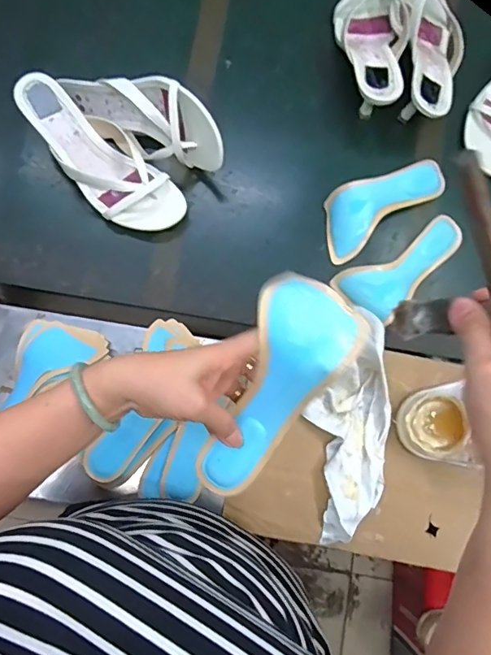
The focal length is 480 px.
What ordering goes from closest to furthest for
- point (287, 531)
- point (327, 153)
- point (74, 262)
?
point (287, 531), point (74, 262), point (327, 153)

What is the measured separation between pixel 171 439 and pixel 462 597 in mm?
358

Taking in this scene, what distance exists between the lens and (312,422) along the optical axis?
570 mm

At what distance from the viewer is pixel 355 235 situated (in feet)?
2.112

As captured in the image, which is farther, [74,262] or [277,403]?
[74,262]

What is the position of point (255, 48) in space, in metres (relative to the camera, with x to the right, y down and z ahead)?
(0.015, -0.415, 0.764)

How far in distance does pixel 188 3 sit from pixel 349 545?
808mm

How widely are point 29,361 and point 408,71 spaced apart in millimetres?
614

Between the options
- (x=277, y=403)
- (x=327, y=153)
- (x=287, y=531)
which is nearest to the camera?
(x=277, y=403)

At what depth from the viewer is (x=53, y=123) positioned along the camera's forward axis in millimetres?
647

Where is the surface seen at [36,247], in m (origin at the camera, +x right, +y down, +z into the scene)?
(-0.278, -0.104, 0.647)

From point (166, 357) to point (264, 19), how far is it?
0.647 m

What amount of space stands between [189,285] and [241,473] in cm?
32.0

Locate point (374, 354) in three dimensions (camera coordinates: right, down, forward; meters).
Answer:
(0.150, 0.034, 0.558)

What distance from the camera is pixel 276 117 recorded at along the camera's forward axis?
737 mm

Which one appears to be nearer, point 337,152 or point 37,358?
point 37,358

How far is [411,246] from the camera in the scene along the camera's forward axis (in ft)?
2.134

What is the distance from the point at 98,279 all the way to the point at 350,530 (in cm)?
44.7

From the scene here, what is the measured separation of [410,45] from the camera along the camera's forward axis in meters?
0.687

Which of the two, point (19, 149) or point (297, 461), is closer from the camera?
point (297, 461)

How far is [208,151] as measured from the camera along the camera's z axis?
0.647 metres

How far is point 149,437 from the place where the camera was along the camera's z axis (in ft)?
1.845

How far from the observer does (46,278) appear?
2.072 ft
